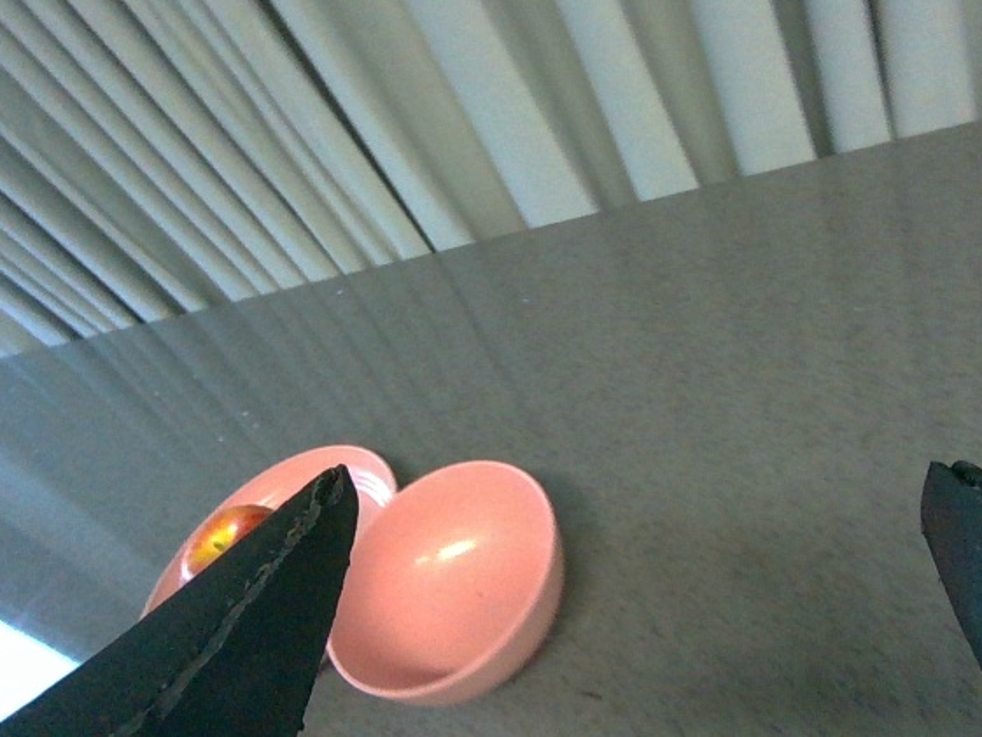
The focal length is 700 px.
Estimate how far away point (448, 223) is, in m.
0.755
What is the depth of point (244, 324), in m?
0.845
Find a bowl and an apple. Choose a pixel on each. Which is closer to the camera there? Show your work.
Bowl: pixel (448, 601), depth ~ 40.4 cm
Apple: pixel (231, 522), depth ~ 45.2 cm
Comparison: 40.4 < 45.2
Closer to the camera: bowl
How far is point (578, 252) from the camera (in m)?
0.654
